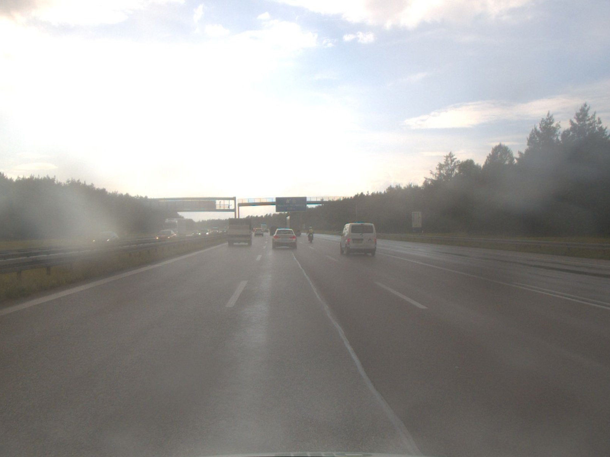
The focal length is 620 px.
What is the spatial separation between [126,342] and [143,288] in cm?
760

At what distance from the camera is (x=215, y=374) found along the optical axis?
6.55m

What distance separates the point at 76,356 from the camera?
751 cm

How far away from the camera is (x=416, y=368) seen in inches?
270

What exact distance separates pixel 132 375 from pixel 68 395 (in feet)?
2.63

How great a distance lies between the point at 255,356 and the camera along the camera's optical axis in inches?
291

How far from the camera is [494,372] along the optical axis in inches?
262

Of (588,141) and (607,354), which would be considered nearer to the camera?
(607,354)

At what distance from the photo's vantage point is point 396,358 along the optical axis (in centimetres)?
735

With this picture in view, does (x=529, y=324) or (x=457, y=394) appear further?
(x=529, y=324)

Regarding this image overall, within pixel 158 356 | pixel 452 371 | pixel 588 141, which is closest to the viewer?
pixel 452 371

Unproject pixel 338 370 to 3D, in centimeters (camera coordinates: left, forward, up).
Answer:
(-37, 679, -149)

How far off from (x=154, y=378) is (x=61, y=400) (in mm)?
1007

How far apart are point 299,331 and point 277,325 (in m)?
0.63

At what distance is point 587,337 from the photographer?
9379mm

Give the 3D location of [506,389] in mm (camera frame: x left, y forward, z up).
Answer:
(-1944, 5997, -1487)

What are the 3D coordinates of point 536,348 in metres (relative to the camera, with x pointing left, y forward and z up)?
(-3.06, 8.19, -1.51)

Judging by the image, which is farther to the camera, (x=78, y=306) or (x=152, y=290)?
(x=152, y=290)

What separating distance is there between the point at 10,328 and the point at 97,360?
3.11 m

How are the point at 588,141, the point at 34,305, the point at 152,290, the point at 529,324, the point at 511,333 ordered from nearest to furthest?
the point at 511,333 < the point at 529,324 < the point at 34,305 < the point at 152,290 < the point at 588,141

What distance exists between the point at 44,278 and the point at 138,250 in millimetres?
11710

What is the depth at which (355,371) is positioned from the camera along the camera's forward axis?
6.73 meters

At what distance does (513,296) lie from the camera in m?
14.5
